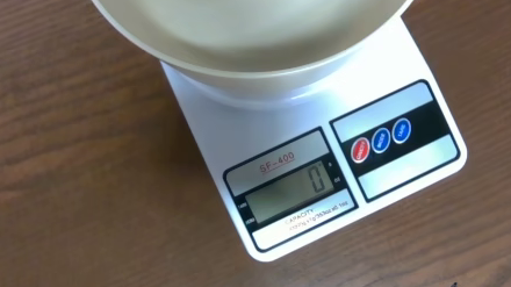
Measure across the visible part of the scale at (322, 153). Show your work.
Real size ≈ 15.1 cm
Edge pixels: (208, 167), (427, 67)
Size in pixels = √((427 - 208)² + (167 - 67)²) = 241 px
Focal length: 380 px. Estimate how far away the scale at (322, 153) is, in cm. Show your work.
Depth = focal length × real size / size in pixels = 380 × 15.1 / 241 = 23.8 cm
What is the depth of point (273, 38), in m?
0.223
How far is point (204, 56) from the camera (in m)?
0.216
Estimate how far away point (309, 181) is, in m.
0.231
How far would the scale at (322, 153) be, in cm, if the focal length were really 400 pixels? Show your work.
Depth = focal length × real size / size in pixels = 400 × 15.1 / 241 = 25.1 cm
